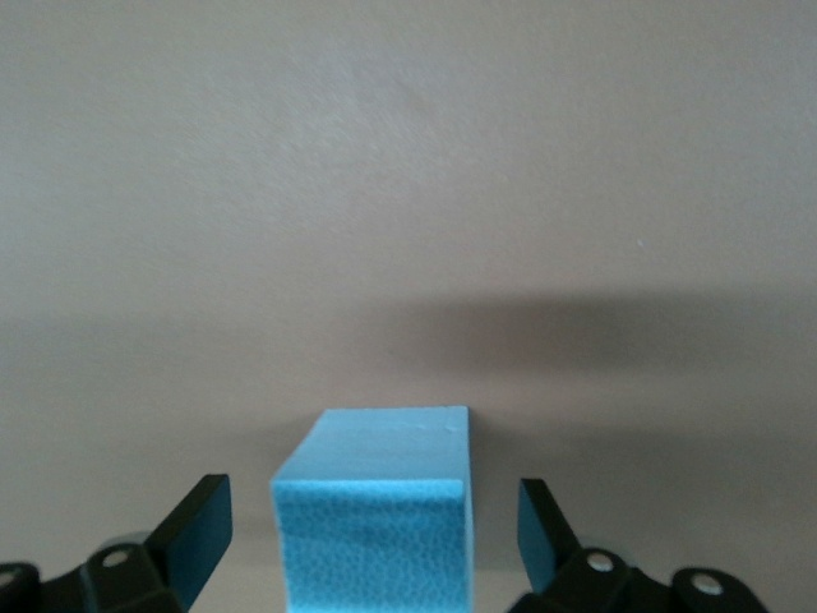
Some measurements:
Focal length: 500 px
I want to know the distance between the gripper fingertips and the blue block. Report lengths in m. Number only.

0.023

